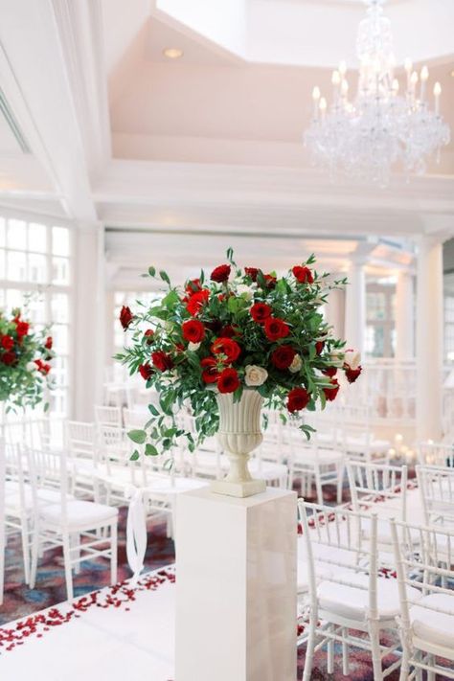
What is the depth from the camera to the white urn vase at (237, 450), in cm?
239.8
